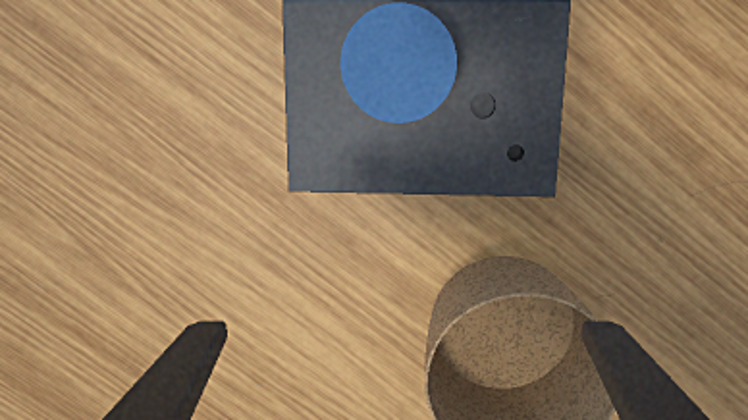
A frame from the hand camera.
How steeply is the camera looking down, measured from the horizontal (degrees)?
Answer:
76
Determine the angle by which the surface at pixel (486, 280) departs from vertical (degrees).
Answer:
3
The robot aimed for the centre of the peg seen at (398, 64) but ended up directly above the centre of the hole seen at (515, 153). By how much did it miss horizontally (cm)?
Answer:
5.8
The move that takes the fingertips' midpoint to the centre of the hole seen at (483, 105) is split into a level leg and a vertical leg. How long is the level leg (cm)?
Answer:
4.3
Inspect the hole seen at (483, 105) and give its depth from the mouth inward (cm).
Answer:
0.5
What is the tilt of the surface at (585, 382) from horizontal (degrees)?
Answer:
86
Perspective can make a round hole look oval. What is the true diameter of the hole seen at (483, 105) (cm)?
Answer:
1.0
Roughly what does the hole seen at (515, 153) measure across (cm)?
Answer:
0.7
